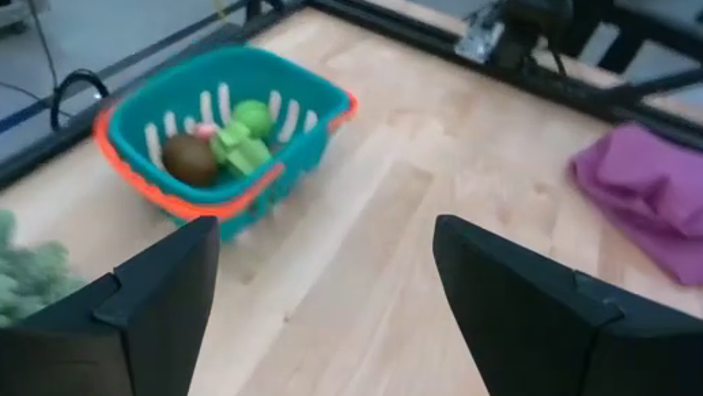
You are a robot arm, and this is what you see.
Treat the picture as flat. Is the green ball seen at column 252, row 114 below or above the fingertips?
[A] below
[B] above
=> [B] above
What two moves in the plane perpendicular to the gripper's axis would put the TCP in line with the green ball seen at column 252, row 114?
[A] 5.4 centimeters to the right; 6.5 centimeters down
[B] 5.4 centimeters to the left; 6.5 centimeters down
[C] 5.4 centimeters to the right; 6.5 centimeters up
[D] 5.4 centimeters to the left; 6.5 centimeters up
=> [B] 5.4 centimeters to the left; 6.5 centimeters down
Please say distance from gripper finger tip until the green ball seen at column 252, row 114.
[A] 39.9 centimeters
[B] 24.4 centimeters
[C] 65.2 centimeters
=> [A] 39.9 centimeters
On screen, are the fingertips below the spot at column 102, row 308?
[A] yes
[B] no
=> [B] no
